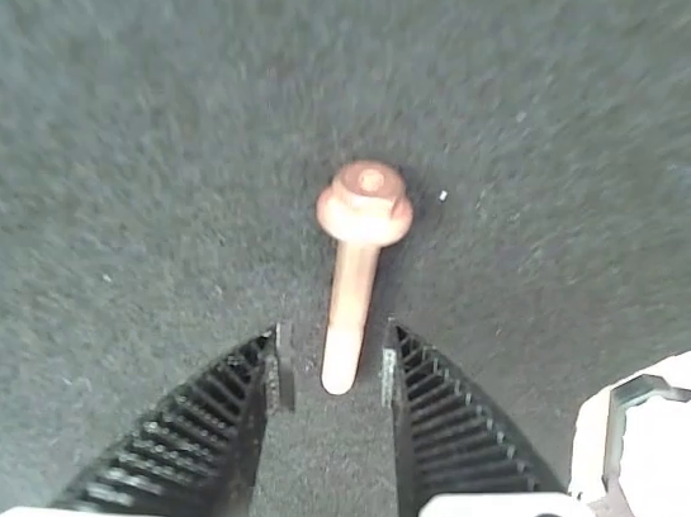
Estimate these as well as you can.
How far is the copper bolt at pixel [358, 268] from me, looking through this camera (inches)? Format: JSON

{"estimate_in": 5.3}

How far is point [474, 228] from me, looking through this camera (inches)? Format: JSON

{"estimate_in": 5.6}

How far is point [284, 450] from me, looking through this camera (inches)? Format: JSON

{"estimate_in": 8.0}

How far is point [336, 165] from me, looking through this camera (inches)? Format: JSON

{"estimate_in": 5.3}

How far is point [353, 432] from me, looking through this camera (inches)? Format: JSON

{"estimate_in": 7.6}

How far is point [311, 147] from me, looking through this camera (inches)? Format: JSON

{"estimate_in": 5.2}

